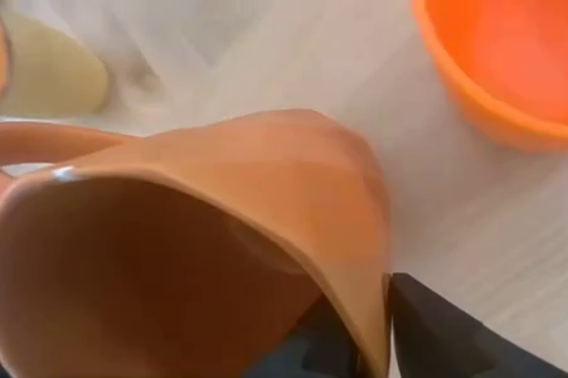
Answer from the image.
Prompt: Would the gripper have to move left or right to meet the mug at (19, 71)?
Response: Left

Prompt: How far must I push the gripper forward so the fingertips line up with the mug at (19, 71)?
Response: 9.5 in

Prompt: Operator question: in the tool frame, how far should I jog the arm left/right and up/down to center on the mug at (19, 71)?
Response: Left: 10.3 in, up: 2.3 in

